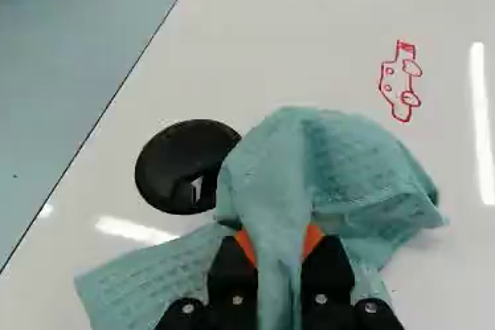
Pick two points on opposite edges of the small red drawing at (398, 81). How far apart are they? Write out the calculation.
Physical span ≈ 3.5 cm
Edges: (377, 80), (414, 82)
Span in pixels = √((414 − 377)² + (82 − 80)²) = 37 px
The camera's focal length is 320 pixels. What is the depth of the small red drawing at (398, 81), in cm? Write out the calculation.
Distance from the camera = focal length × physical span ÷ span in pixels = 320 × 3.5 ÷ 37 = 30.3 cm
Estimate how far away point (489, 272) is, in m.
0.203
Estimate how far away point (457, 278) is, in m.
0.201
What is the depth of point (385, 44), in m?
0.323
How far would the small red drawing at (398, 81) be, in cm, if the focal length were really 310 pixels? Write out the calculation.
Distance from the camera = focal length × physical span ÷ span in pixels = 310 × 3.5 ÷ 37 = 29.3 cm
